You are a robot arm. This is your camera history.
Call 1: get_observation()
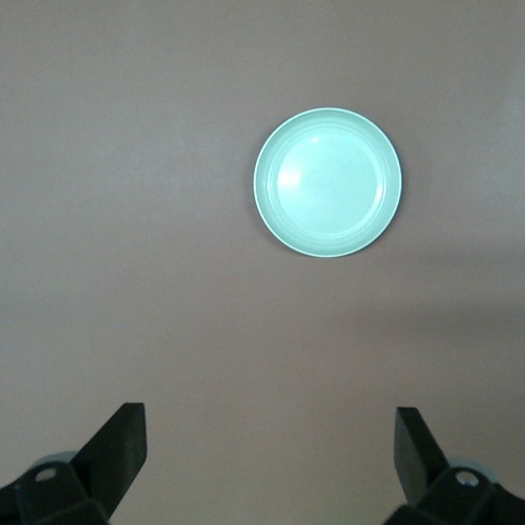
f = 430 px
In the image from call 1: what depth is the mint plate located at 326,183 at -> Somewhere near 59.4cm.
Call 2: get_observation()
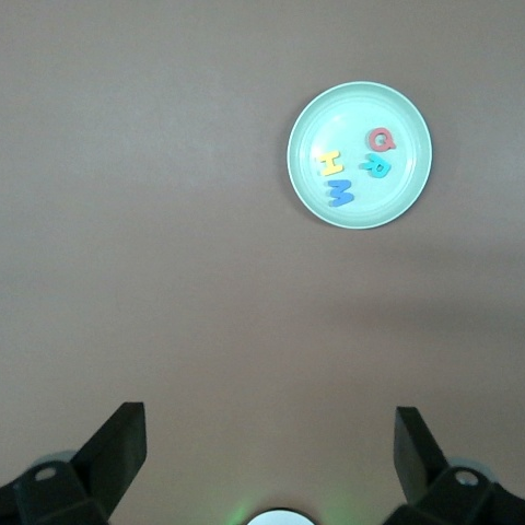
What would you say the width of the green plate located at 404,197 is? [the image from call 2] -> Around 20.0cm, I'd say.
